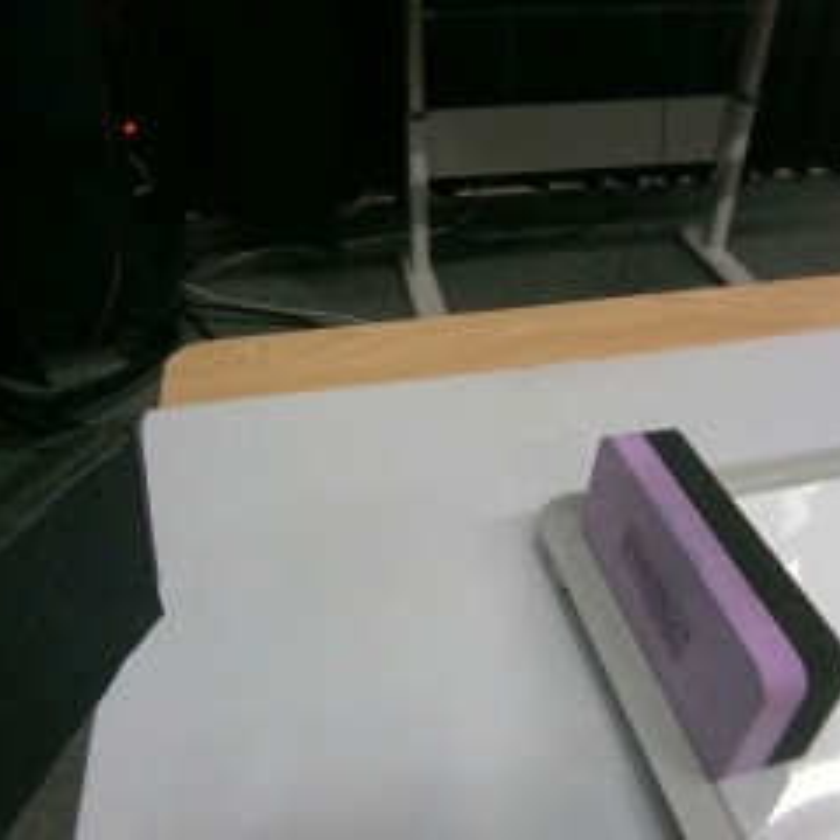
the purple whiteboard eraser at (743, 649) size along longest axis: 107 mm.
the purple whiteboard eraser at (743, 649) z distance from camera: 198 mm.
